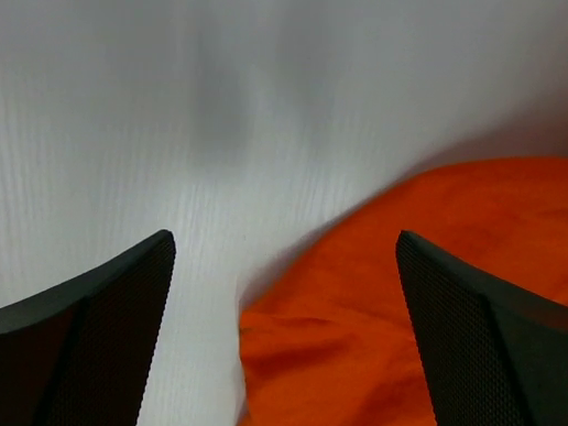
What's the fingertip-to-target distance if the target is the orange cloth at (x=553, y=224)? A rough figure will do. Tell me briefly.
Around 8 inches, I'd say.
